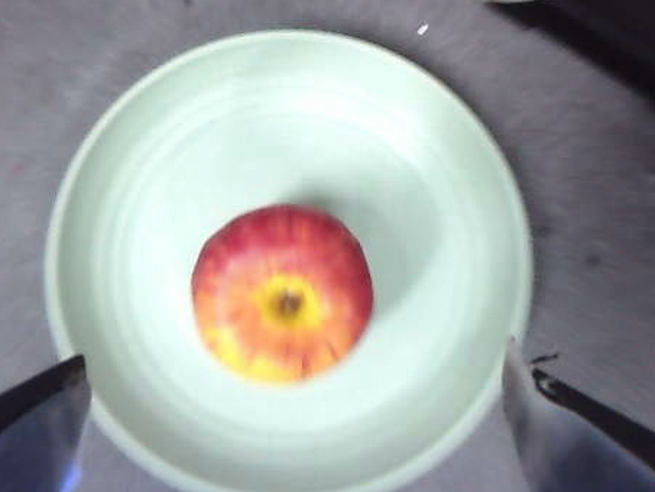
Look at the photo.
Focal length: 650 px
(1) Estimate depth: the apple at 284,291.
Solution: approximately 228 mm
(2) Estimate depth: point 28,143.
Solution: approximately 298 mm
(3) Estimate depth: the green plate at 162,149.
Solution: approximately 290 mm
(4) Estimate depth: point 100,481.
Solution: approximately 292 mm
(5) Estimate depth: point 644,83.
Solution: approximately 293 mm
